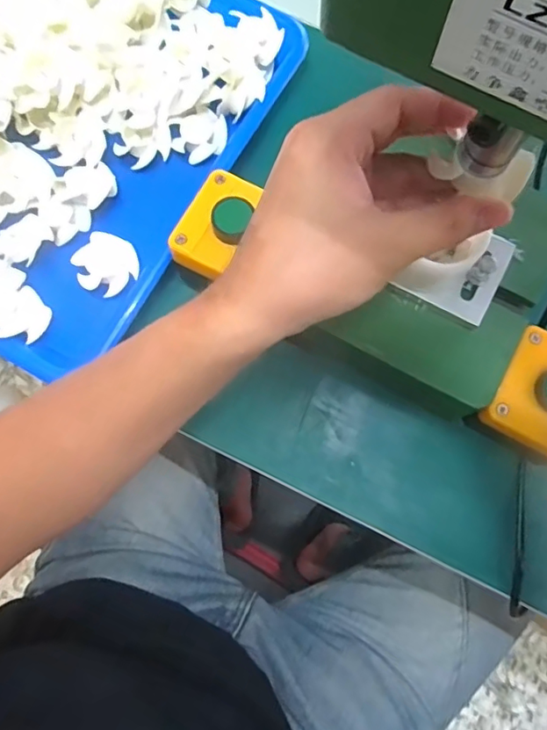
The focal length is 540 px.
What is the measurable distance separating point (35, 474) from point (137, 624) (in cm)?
23.8

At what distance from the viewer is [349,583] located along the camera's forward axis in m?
0.57

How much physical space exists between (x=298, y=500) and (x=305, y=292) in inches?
34.70

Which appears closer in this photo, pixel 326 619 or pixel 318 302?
pixel 318 302

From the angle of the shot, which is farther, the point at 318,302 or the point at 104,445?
the point at 104,445

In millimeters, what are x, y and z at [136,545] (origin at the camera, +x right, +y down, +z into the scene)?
(-128, 169, 514)

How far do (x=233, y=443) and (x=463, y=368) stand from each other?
160 millimetres

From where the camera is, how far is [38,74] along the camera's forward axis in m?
0.37

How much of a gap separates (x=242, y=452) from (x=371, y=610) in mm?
265

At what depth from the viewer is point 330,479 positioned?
0.38 m

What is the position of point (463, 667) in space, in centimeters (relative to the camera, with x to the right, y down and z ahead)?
(17.5, 27.9, 50.2)

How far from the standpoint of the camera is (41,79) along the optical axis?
1.228ft

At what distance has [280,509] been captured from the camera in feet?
3.50

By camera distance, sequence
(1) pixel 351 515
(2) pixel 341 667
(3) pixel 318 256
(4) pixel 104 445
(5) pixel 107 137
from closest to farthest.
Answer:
(3) pixel 318 256 < (4) pixel 104 445 < (1) pixel 351 515 < (5) pixel 107 137 < (2) pixel 341 667

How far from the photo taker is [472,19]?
0.12m

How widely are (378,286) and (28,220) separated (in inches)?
11.06

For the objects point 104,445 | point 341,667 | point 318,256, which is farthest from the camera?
point 341,667

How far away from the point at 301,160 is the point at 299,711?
1.460 feet

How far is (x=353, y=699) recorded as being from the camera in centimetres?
46.8

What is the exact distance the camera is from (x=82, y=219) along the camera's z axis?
0.40 metres

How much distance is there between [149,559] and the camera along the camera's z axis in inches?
20.14

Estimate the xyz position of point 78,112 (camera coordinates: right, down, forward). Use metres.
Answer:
(-0.145, -0.188, 0.403)
